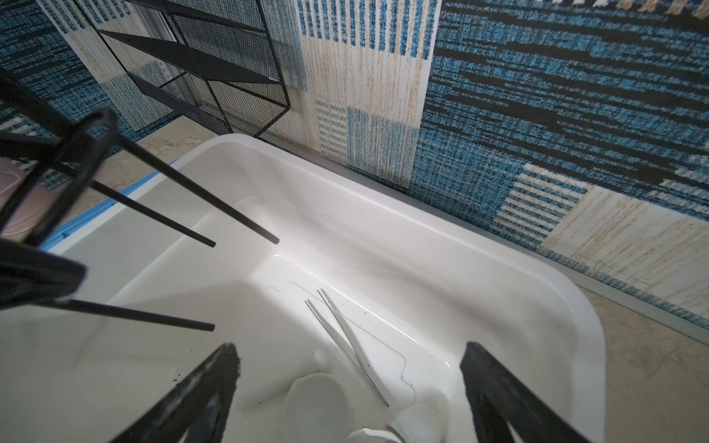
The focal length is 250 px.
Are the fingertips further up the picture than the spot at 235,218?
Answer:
no
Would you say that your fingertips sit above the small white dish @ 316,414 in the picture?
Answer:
yes
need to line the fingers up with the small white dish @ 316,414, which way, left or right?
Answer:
left
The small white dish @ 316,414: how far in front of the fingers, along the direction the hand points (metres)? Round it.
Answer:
0.07
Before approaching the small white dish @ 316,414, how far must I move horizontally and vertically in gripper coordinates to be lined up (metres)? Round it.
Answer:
left: 0.03, down: 0.17
